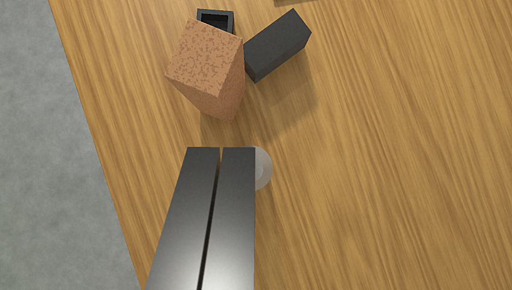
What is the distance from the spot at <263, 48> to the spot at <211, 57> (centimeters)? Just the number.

17.9

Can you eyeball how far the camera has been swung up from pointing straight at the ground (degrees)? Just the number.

3

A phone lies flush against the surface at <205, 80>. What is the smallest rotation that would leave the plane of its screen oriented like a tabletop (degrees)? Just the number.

0

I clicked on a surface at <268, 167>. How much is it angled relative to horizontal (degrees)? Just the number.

61

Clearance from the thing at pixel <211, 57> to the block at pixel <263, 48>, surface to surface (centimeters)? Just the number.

1.7

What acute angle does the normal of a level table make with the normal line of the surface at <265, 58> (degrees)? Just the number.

0

